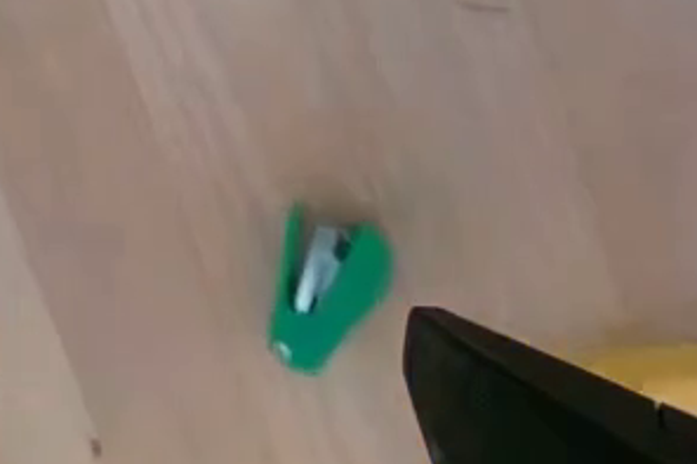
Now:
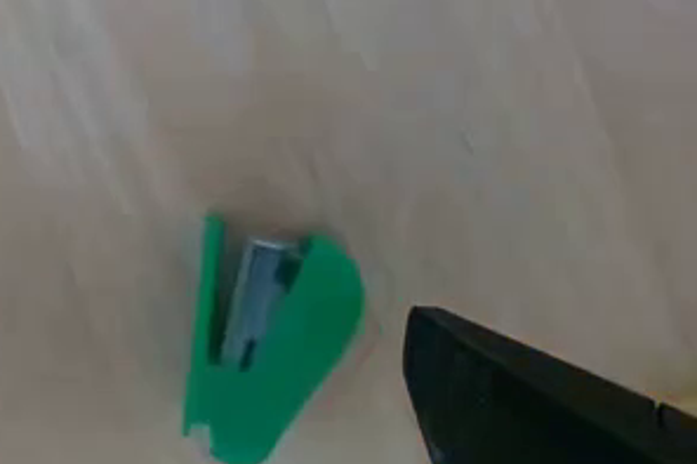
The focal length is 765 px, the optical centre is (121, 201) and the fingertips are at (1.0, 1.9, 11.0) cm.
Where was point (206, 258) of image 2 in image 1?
[287, 238]
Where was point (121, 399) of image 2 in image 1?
[223, 325]
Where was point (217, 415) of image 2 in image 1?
[291, 339]
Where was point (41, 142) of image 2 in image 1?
[173, 143]
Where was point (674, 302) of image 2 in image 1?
[621, 281]
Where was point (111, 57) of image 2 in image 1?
[227, 93]
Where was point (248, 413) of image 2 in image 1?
[312, 340]
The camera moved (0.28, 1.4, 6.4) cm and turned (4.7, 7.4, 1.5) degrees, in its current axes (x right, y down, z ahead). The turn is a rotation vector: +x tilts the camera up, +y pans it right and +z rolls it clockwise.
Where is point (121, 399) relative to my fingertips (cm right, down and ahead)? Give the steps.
Same point in image 1: (223, 325)
Lens distortion: small, but the shift is too small to rely on once the turn is undone
Depth ~ 13.6 cm
Right of the camera = (x - centre x) * depth / focal length = (121 - 121) * 13.6 / 765 = 0.0 cm
Down from the camera = (y - centre y) * depth / focal length = (399 - 201) * 13.6 / 765 = 3.5 cm
Offset = (right, down, depth) - fingertips = (0.0, 3.5, 13.6) - (1.0, 1.9, 11.0) = (-1.0, 1.6, 2.6) cm
Would the fingertips close on that exact spot? no
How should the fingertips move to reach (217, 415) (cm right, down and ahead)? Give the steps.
Same point in image 1: (291, 339)
Lens distortion: small
Corrected for the turn = (291, 339) rotated by (-4.7, -7.4, -1.5) degrees = (196, 398)
Shift in x = 196 - 217 = -21 px
Pixels from centre = 196 - 121 = 75 px
Depth = (focal length * move right - pixels from centre * move ahead) / shift = (765 * 0.28 - 75 * 6.4) / (-21) = (214.2 - 480) / (-21) = -265.8 / (-21) = 12.7 cm
Right of the camera = (x - centre x) * depth / focal length = (217 - 121) * 12.7 / 765 = 1.6 cm
Down from the camera = (y - centre y) * depth / focal length = (415 - 201) * 12.7 / 765 = 3.6 cm
Offset = (right, down, depth) - fingertips = (1.6, 3.6, 12.7) - (1.0, 1.9, 11.0) = (0.6, 1.7, 1.7) cm
Would the fingertips close on that exact spot? no
